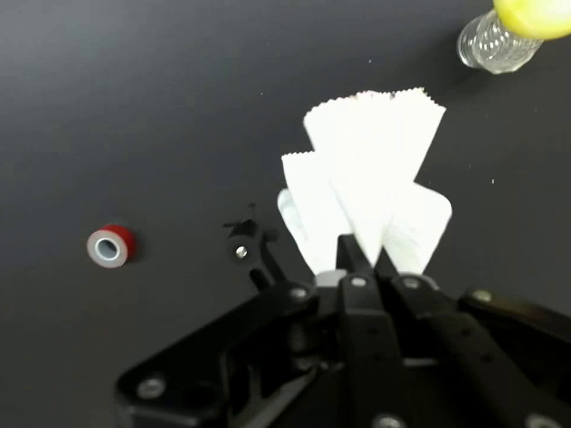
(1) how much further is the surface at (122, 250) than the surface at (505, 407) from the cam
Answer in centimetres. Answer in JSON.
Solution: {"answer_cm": 46.8}
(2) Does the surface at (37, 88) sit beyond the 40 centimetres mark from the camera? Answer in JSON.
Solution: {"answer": true}
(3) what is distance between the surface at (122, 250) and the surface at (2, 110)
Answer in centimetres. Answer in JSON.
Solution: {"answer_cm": 21.9}
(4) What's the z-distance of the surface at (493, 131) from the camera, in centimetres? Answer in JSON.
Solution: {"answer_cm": 47.8}
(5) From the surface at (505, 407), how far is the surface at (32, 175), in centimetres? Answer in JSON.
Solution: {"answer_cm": 59.6}
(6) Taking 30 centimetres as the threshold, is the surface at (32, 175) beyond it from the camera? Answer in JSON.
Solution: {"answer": true}
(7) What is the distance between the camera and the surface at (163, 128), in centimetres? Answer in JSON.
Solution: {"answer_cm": 51.0}
